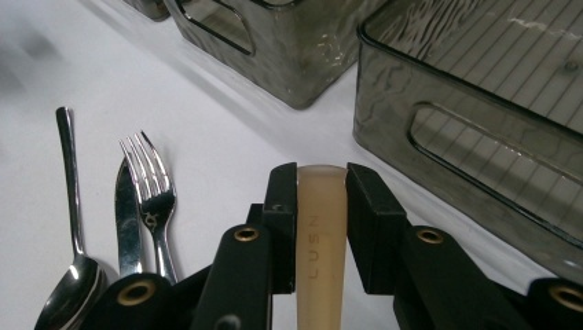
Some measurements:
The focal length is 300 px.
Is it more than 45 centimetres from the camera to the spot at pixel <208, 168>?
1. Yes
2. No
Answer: 2
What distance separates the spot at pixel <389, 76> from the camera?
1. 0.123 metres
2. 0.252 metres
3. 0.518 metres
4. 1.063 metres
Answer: 1
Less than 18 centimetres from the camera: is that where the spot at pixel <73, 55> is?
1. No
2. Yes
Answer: 1
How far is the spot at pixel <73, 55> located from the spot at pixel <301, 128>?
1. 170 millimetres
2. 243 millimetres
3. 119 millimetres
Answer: 2
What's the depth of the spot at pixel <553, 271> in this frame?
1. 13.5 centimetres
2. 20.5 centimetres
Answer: 1
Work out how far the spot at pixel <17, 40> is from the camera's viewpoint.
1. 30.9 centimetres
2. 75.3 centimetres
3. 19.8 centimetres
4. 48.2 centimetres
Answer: 1
